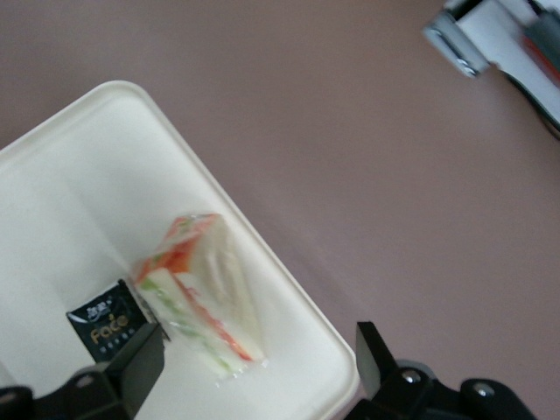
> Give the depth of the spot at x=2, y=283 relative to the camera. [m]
Roughly 0.299 m from the viewpoint.
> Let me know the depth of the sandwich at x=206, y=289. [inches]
Roughly 9.9 in from the viewpoint.
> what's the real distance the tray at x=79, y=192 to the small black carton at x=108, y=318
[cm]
Looks like 12.3 cm.
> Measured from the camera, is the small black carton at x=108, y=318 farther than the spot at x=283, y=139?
no
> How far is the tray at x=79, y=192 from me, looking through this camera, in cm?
Roughly 31.4 cm from the viewpoint.
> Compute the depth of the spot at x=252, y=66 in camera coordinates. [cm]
About 34.7 cm.
